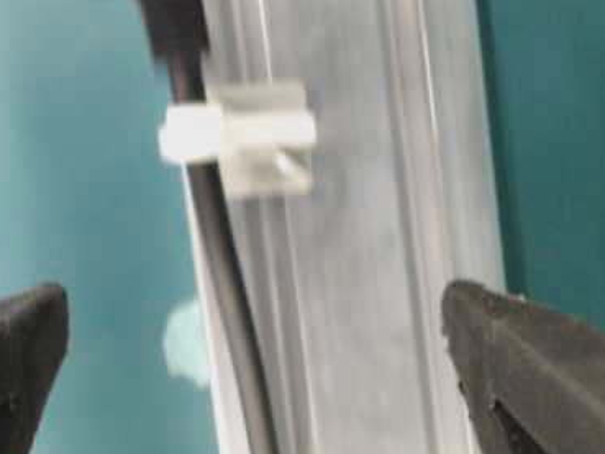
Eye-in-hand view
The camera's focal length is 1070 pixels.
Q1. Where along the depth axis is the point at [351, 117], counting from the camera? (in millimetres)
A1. 215

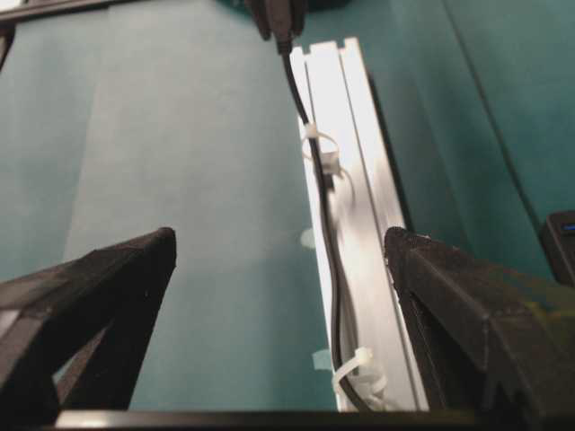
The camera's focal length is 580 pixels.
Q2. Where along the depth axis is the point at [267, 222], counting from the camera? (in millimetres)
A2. 434

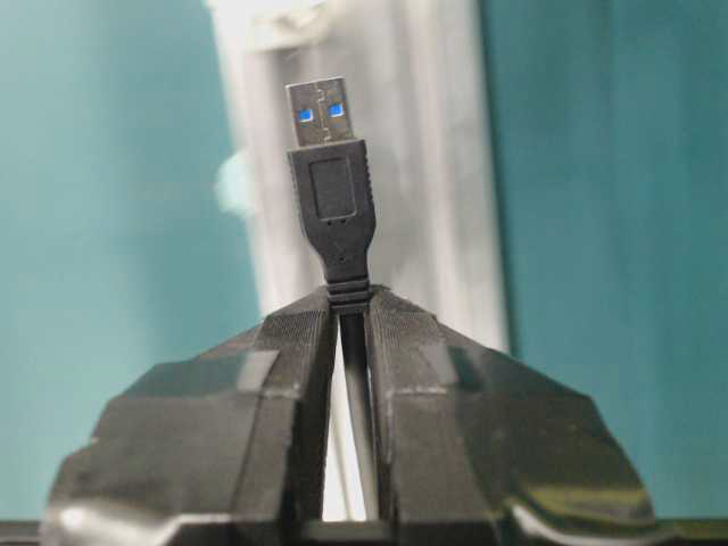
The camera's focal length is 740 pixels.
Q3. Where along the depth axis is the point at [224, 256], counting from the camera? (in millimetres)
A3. 209

